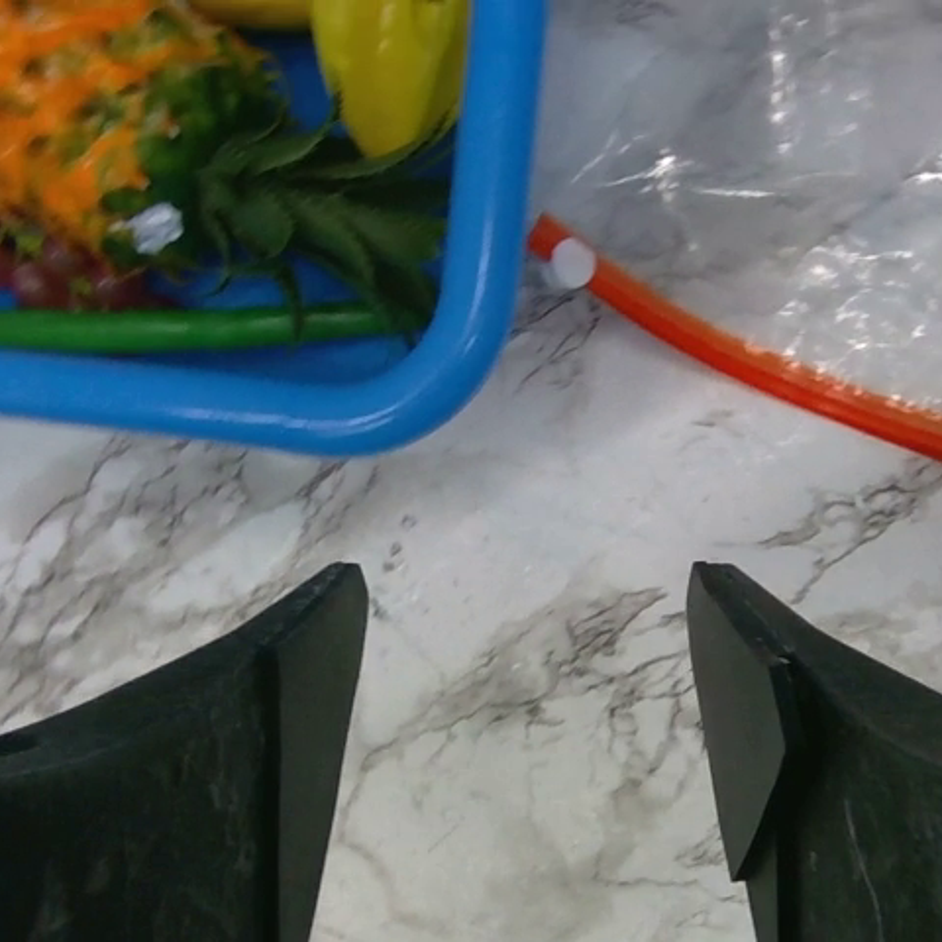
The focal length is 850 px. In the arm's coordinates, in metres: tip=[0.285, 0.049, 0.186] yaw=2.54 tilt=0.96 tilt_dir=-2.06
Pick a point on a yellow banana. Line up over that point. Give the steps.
Yellow banana: pixel (391, 44)
Going straight down, the gripper lands at: (619, 557)
Error right in the picture ≈ -0.060 m
Error up in the picture ≈ 0.159 m
Picture right, in the arm's axes = (cos(yaw), sin(yaw)) = (cos(2.54), sin(2.54)) = (-0.824, 0.566)
Picture up, in the arm's axes = (-sin(yaw), cos(yaw)) = (-0.566, -0.824)
Move = error right * picture right + error up * picture up = -0.060 * (-0.824, 0.566) + 0.159 * (-0.566, -0.824) = (-0.041, -0.165) m
New position = tip + move = (0.285, 0.049) + (-0.041, -0.165) = (0.244, -0.116) m
Length of the move = sqrt((-0.041)^2 + (-0.165)^2) = 0.170 m
Lined up already (within 0.02 m)? 0.170 >= 0.02, so no
